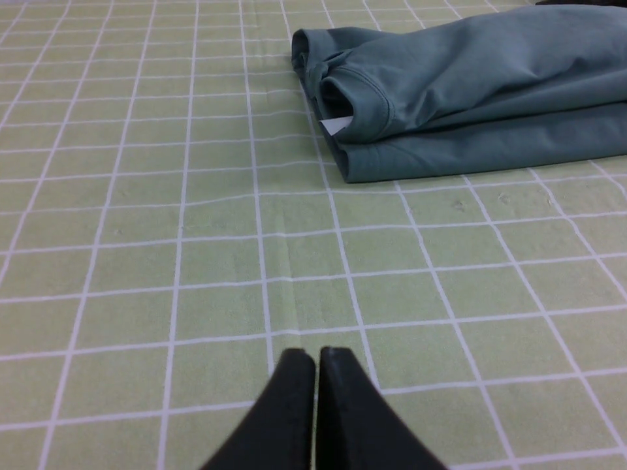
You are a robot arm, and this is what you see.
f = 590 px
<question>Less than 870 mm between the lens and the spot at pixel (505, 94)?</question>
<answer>yes</answer>
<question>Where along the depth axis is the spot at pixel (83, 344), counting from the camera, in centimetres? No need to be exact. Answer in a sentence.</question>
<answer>The camera is separated from the spot at pixel (83, 344) by 29 cm.</answer>
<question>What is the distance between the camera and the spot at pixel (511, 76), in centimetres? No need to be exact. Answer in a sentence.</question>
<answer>Relative to the camera, the spot at pixel (511, 76) sits at a depth of 42 cm.</answer>
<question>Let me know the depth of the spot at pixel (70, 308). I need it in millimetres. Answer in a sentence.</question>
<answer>The camera is separated from the spot at pixel (70, 308) by 311 mm.</answer>
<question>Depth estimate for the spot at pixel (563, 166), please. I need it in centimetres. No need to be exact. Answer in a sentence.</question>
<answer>The spot at pixel (563, 166) lies at roughly 43 cm from the camera.</answer>
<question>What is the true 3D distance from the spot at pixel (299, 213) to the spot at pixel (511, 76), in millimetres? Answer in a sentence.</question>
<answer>distance from the spot at pixel (299, 213) to the spot at pixel (511, 76) is roughly 185 mm</answer>
